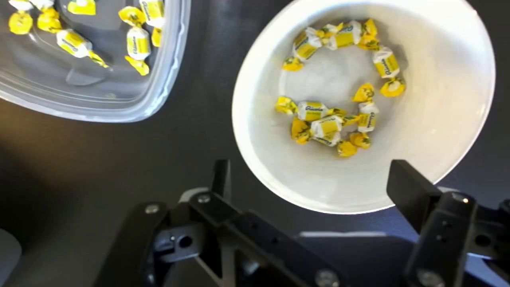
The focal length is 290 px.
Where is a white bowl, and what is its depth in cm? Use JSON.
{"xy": [434, 87], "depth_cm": 20.8}
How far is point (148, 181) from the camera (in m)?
0.317
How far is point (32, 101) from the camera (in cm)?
22.0
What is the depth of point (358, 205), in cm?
21.4
